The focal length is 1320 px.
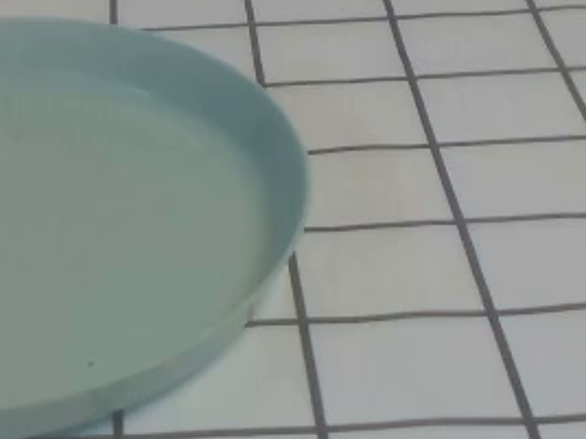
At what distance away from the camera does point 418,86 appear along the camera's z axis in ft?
1.58

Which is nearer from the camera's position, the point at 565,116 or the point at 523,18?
the point at 565,116

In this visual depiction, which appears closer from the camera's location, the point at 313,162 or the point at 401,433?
the point at 401,433

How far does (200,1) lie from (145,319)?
0.21 metres

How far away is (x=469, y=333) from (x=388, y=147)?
0.10m

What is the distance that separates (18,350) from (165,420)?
4.7 cm

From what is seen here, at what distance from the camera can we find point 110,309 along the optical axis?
0.36 metres

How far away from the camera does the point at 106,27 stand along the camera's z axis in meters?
0.46

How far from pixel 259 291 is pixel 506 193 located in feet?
0.35

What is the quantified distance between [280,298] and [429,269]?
45 millimetres

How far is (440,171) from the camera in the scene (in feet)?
1.43

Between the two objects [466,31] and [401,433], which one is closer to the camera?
[401,433]

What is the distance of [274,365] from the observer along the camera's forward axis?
1.153 ft

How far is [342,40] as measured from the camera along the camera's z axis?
0.51 metres

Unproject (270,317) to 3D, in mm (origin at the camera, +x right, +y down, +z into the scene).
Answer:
(-6, 27, 368)

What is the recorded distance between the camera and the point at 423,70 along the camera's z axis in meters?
0.49

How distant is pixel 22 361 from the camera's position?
34.5 cm

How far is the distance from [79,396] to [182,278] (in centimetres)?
7.0

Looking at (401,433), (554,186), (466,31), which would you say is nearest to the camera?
(401,433)

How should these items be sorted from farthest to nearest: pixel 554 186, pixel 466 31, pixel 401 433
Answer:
pixel 466 31, pixel 554 186, pixel 401 433

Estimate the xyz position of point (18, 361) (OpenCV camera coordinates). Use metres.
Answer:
(-0.072, 0.037, 0.345)

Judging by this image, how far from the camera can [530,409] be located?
0.34 meters

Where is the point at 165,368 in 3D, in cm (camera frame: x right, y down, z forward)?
(-3.1, 3.7, 32.8)
